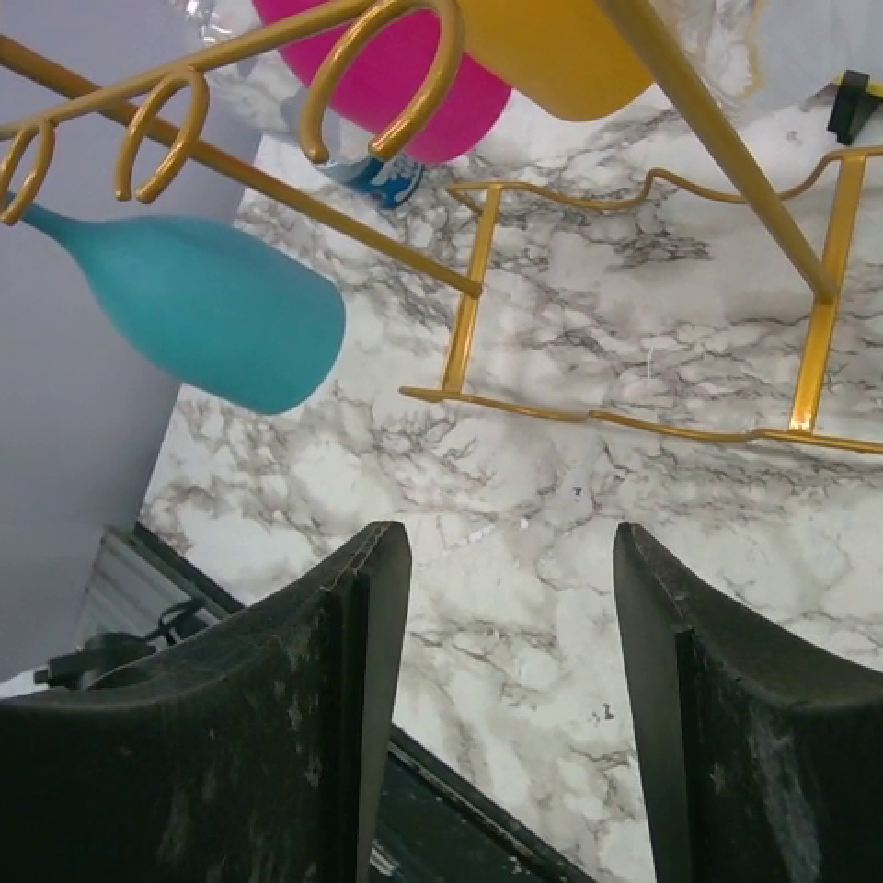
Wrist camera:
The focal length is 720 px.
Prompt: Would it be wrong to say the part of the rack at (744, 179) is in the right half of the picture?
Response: no

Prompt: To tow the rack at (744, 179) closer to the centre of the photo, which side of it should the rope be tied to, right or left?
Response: left

